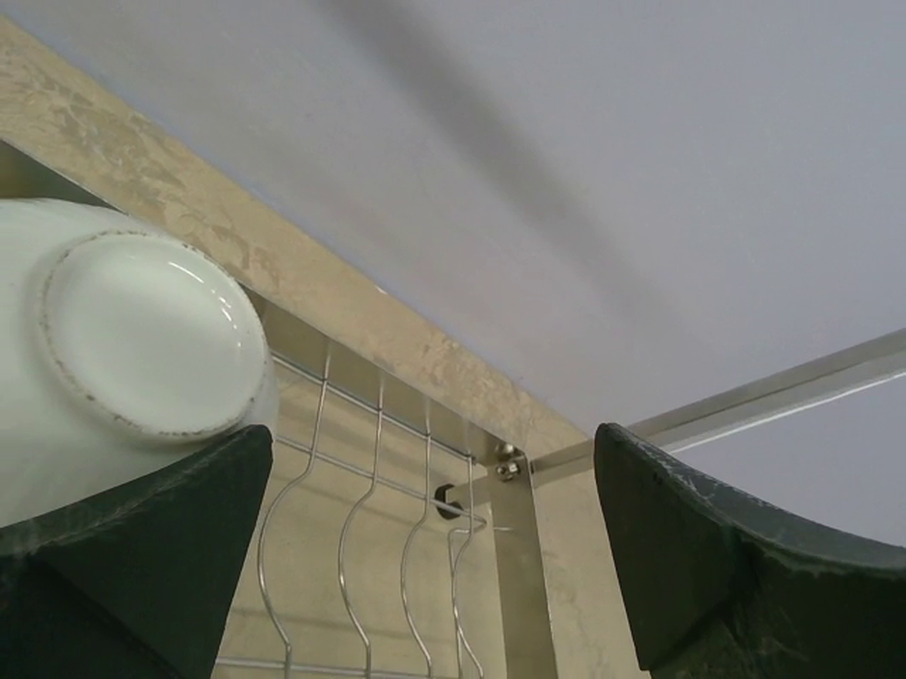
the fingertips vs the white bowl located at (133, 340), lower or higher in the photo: lower
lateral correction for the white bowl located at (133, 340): 6.2 cm left
